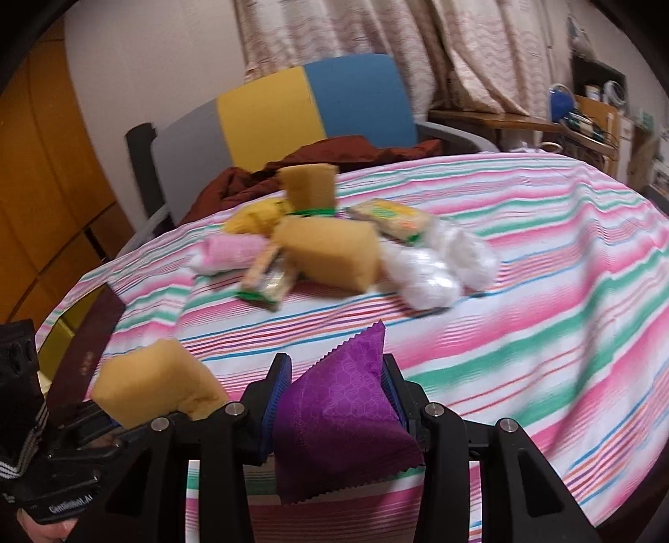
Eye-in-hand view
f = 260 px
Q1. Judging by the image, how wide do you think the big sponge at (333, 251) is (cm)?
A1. 7.3

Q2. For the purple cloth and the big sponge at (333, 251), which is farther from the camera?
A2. big sponge

